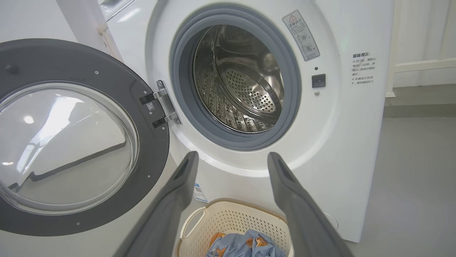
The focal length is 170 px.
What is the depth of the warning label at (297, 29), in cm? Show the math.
Real span ≈ 7.9 cm
Edge pixels: (289, 14), (314, 58)
Span in the image = sqrt((314 - 289)^2 + (58 - 14)^2) = 51 px
Depth = focal length * real span / span in the image = 170 * 7.9 / 51 = 26.3 cm
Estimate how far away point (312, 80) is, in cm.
29.9
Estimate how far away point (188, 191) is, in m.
0.081
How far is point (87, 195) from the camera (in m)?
0.420
